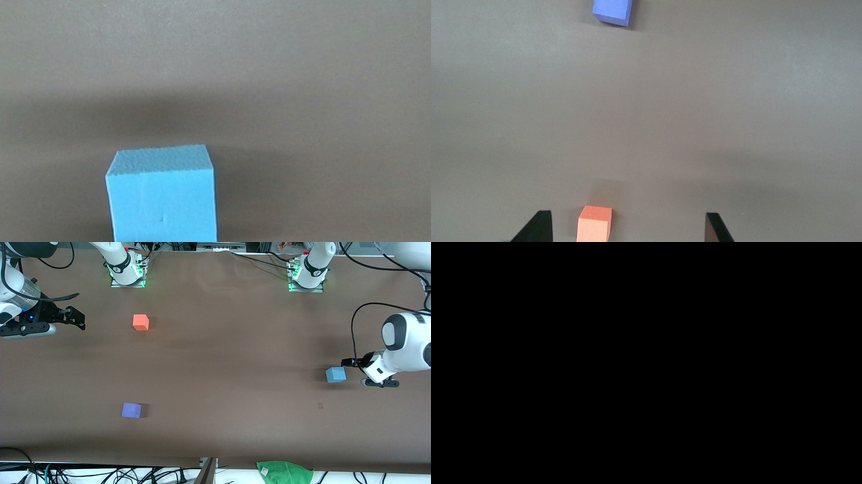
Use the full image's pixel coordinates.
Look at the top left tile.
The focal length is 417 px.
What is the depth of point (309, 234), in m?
0.312
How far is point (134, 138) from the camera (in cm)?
28.3
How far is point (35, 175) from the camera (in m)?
0.289
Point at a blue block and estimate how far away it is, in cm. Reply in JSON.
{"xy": [163, 209], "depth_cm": 23.8}
